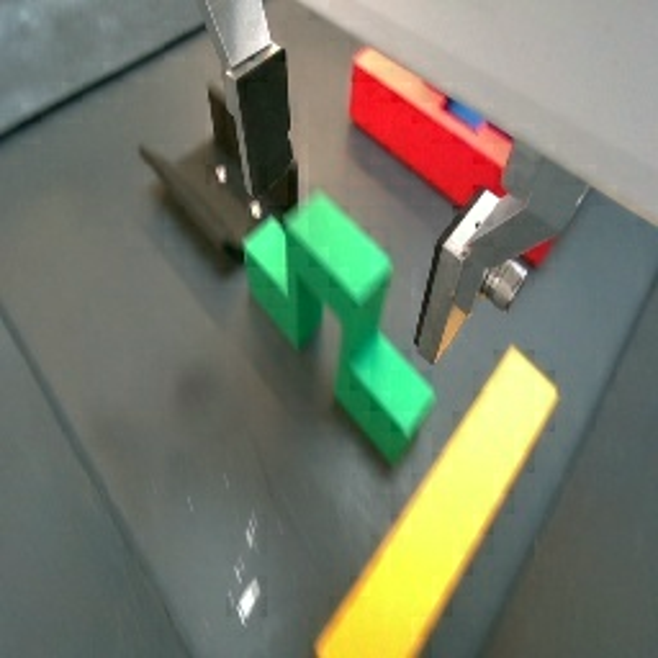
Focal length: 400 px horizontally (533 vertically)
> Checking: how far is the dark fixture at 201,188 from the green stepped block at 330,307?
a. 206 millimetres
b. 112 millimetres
a
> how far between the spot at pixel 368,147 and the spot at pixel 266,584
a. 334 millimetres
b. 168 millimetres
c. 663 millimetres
a
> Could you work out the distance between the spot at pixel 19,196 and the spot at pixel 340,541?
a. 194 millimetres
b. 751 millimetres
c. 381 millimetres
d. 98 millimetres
c
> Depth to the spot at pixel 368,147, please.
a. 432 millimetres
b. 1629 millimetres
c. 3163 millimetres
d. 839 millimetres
a
